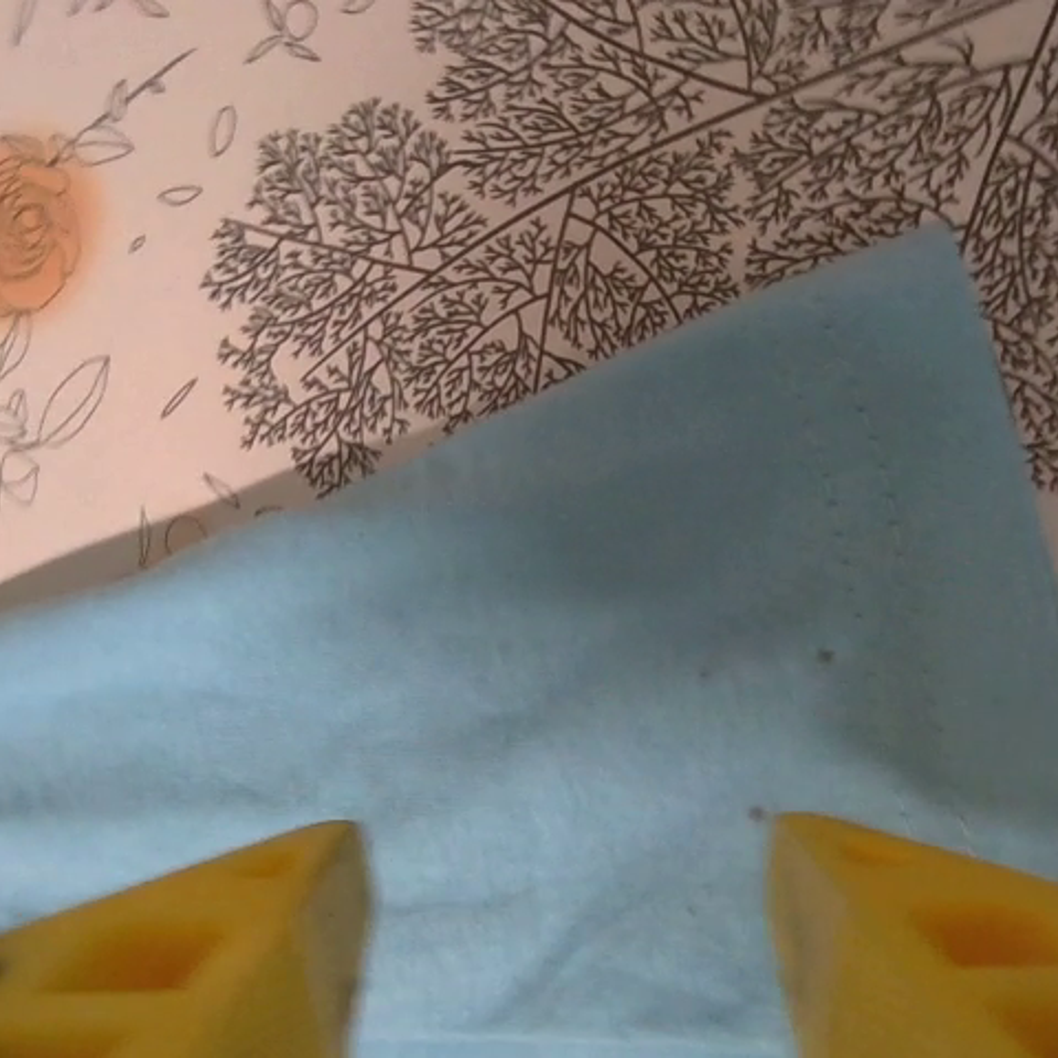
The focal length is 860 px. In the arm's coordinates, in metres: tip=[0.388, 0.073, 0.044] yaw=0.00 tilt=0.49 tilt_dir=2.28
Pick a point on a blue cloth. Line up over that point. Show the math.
Blue cloth: at (730, 583)
Where the gripper would land: (627, 776)
Offset right in the image: about 0.013 m
Offset up in the image: about 0.026 m
Image right, in the arm's axes = (cos(yaw), sin(yaw)) = (cos(0.00), sin(0.00)) = (1.000, 0.000)
Image up, in the arm's axes = (-sin(yaw), cos(yaw)) = (0.000, 1.000)
Move = offset right * image right + offset up * image up = 0.013 * (1.000, 0.000) + 0.026 * (0.000, 1.000) = (0.013, 0.026) m
Target = tip + move = (0.388, 0.073) + (0.013, 0.026) = (0.401, 0.099) m
Distance to move = sqrt(0.013^2 + 0.026^2) = 0.029 m
Lined up before moving (within 0.02 m)? 0.029 >= 0.02, so no
